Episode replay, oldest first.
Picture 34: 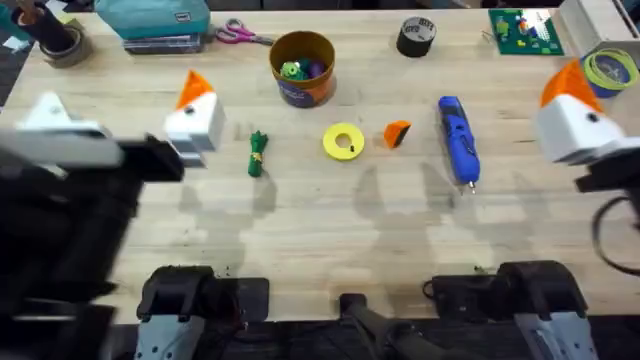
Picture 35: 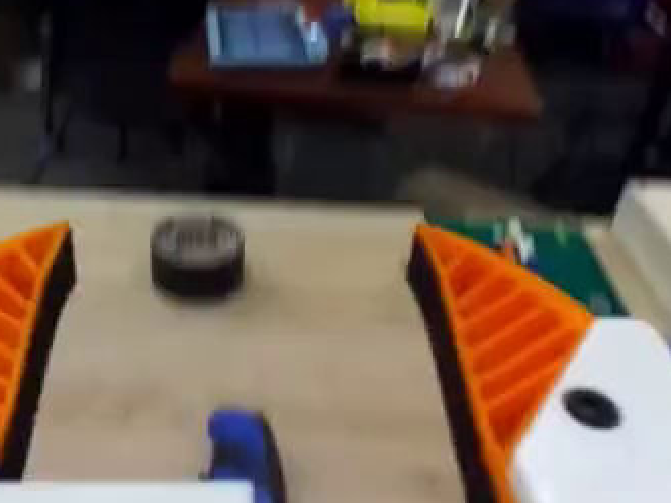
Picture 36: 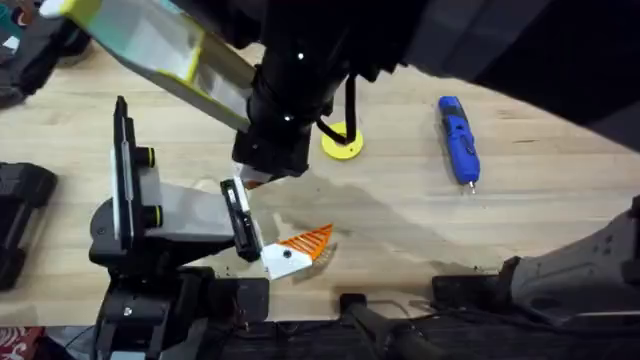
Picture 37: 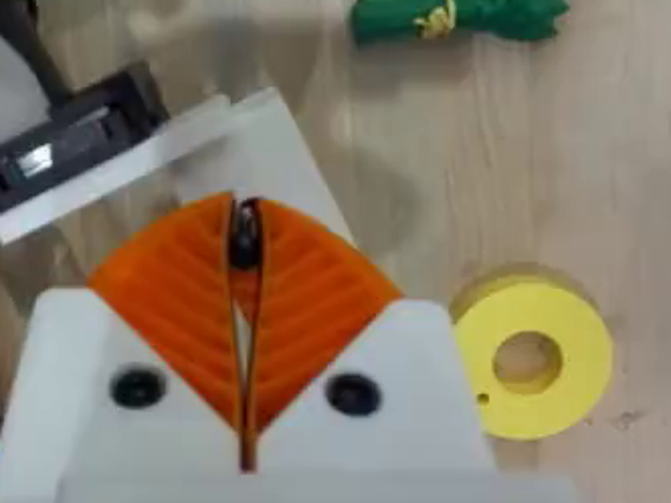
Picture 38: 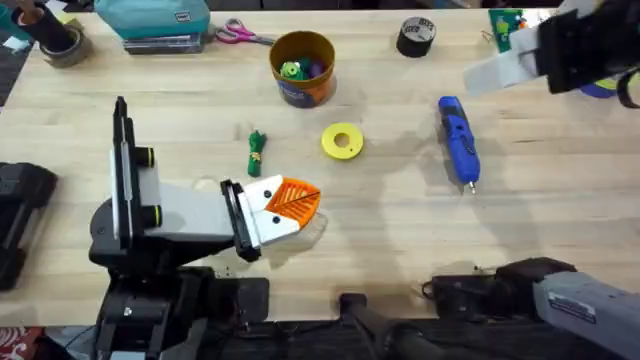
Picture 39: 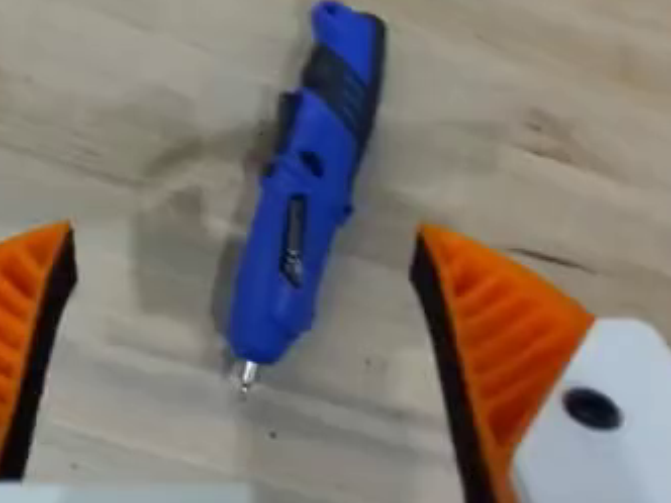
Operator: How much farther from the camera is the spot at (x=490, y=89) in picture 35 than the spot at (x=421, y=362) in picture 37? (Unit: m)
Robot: 1.29 meters
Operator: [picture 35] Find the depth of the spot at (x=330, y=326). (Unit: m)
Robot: 0.65 meters
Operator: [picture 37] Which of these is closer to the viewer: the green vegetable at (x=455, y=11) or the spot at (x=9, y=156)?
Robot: The spot at (x=9, y=156)
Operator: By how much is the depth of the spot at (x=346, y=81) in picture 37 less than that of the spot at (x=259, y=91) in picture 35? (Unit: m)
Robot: 0.98 meters
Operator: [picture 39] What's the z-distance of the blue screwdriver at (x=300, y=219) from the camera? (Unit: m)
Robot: 0.40 meters
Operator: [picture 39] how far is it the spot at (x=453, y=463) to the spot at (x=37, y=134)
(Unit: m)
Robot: 0.32 meters
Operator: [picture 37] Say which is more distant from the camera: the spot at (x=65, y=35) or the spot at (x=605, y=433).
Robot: The spot at (x=605, y=433)
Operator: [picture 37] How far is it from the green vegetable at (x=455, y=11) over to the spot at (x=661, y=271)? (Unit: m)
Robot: 0.19 meters
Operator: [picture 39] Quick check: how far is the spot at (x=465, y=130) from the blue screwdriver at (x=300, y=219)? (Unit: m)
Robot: 0.13 meters
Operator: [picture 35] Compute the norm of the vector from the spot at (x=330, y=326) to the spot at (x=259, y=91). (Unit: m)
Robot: 0.81 meters
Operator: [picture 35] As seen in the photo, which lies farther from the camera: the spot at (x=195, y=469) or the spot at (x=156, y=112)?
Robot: The spot at (x=156, y=112)
